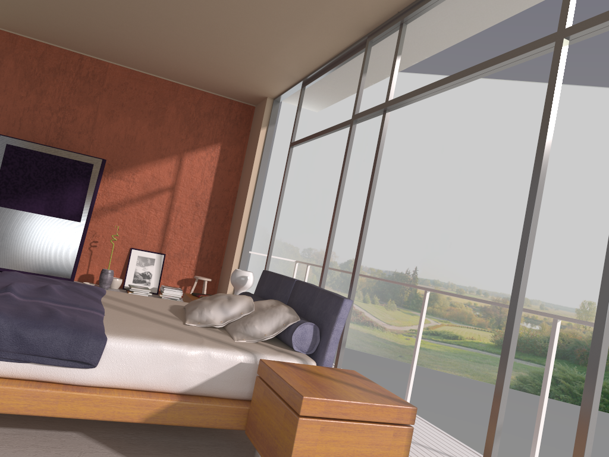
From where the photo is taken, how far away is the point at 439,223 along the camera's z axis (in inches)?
897

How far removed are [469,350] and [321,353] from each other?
20332 millimetres

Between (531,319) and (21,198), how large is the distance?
65.5 ft

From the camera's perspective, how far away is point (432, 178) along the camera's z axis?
23091 millimetres

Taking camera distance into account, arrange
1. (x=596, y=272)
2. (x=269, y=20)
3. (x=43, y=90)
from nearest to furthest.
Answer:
(x=269, y=20) → (x=43, y=90) → (x=596, y=272)

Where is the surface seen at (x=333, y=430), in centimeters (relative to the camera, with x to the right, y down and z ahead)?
(12, 84, 221)

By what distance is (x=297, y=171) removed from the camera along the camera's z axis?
2504 centimetres

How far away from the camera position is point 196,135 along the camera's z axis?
24.0ft

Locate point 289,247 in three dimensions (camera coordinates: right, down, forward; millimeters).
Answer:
(-711, 878, 24724)

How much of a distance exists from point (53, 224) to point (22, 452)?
14.3ft

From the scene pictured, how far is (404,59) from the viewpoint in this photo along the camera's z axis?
5017mm

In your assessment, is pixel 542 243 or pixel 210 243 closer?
pixel 210 243

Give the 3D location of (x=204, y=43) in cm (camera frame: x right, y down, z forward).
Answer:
(-106, -197, 560)

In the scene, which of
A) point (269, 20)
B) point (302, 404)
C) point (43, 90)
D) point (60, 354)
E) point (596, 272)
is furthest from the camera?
point (596, 272)

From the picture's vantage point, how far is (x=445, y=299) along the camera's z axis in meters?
22.3

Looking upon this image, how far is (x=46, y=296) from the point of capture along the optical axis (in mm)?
3091

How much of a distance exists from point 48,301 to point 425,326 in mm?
20892

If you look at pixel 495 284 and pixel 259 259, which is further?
pixel 259 259

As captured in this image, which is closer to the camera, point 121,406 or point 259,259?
point 121,406

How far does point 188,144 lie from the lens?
7.29m

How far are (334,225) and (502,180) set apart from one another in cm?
1956

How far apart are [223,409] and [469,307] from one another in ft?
68.2

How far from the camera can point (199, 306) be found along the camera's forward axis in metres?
3.56
